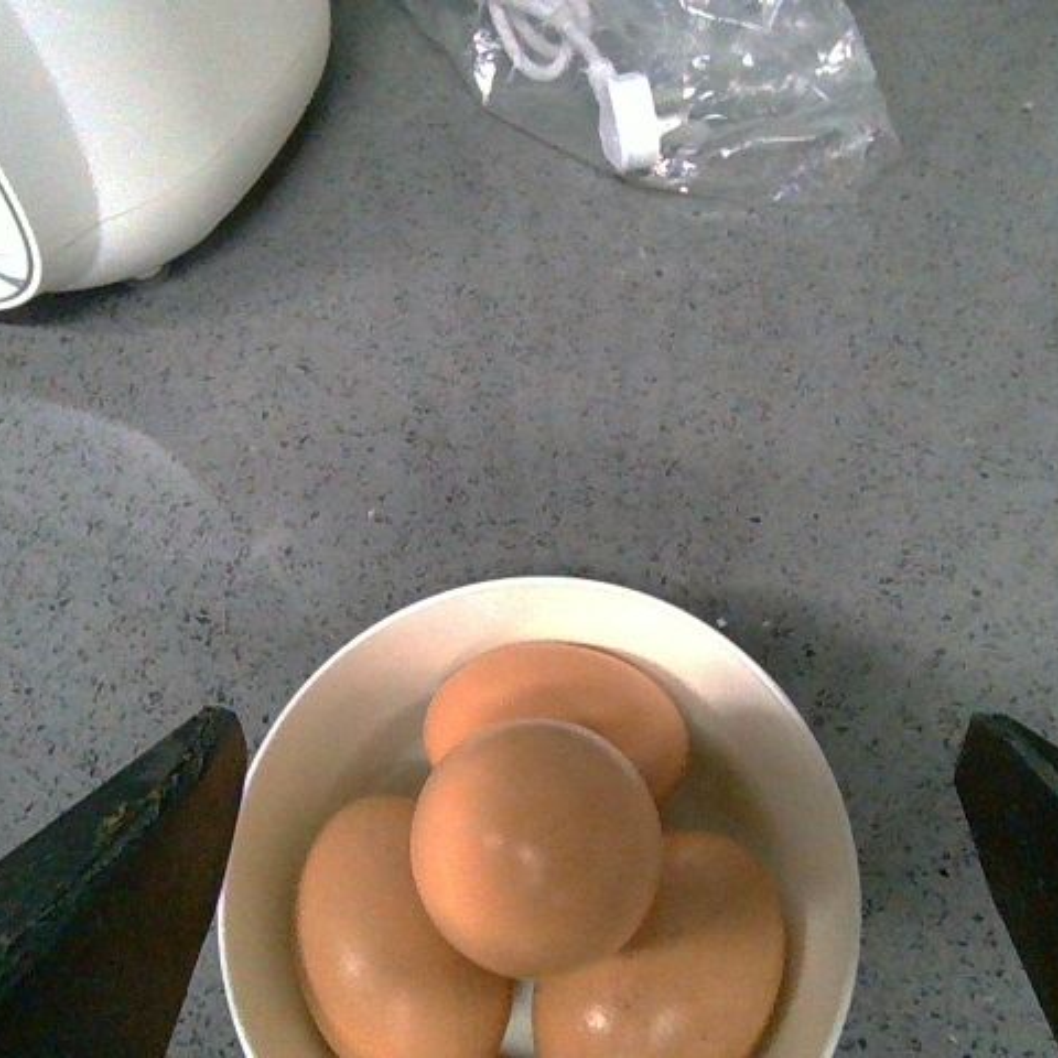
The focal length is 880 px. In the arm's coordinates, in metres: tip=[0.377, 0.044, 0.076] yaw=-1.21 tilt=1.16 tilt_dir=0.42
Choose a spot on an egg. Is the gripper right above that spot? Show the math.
Egg: at (538, 838)
Going straight down, the gripper lands at: (596, 839)
Gap right in the picture ≈ -0.009 m
Gap up in the picture ≈ 0.000 m
Picture right, in the arm's axes = (cos(yaw), sin(yaw)) = (cos(-1.21), sin(-1.21)) = (0.353, -0.936)
Picture up, in the arm's axes = (-sin(yaw), cos(yaw)) = (0.936, 0.353)
Move = gap right × picture right + gap up × picture up = -0.009 × (0.353, -0.936) + 0.000 × (0.936, 0.353) = (-0.003, 0.008) m
New position = tip + move = (0.377, 0.044) + (-0.003, 0.008) = (0.374, 0.052) m
Distance to move = √((-0.003)² + 0.008²) = 0.009 m
Lined up (within 0.02 m)? 0.009 < 0.02, so yes
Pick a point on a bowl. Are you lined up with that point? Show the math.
Bowl: at (347, 739)
Going straight down, the gripper lands at: (596, 839)
Gap right in the picture ≈ -0.053 m
Gap up in the picture ≈ 0.035 m
Picture right, in the arm's axes = (cos(yaw), sin(yaw)) = (cos(-1.21), sin(-1.21)) = (0.353, -0.936)
Picture up, in the arm's axes = (-sin(yaw), cos(yaw)) = (0.936, 0.353)
Move = gap right × picture right + gap up × picture up = -0.053 × (0.353, -0.936) + 0.035 × (0.936, 0.353) = (0.014, 0.062) m
New position = tip + move = (0.377, 0.044) + (0.014, 0.062) = (0.391, 0.106) m
Distance to move = √(0.014² + 0.062²) = 0.064 m
Lined up (within 0.02 m)? 0.064 ≥ 0.02, so no
